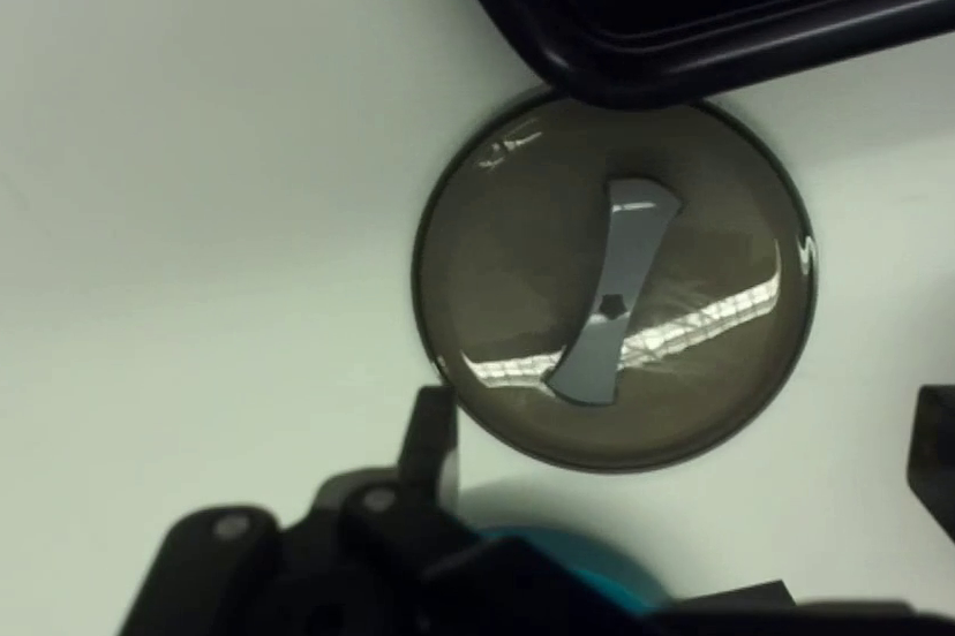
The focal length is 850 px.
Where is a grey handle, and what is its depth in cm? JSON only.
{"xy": [625, 267], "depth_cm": 23.2}
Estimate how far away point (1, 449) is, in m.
0.270
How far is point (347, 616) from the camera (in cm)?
11.5
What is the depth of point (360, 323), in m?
0.251
